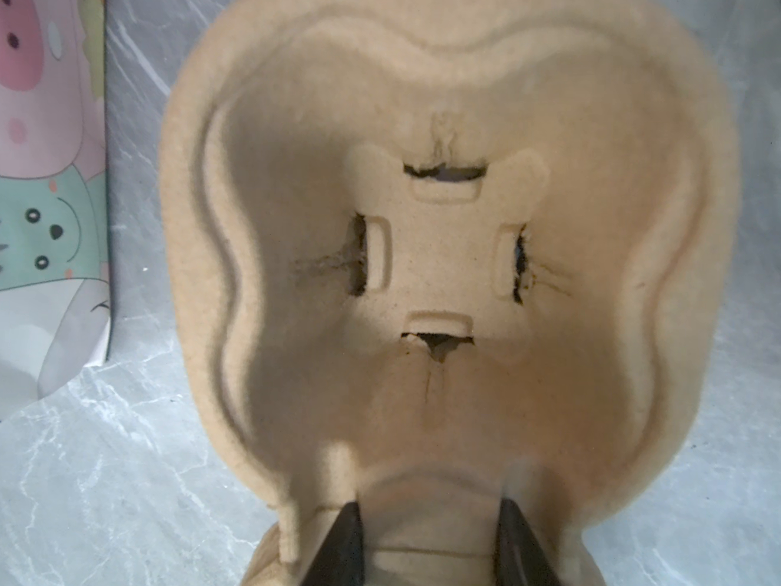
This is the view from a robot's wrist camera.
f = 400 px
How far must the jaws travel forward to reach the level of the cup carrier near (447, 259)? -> 0.046 meters
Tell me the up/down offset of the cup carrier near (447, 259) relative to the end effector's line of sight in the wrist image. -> 0.044 meters up
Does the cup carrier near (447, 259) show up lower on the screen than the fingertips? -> no
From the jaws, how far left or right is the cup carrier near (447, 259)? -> 0.006 meters right
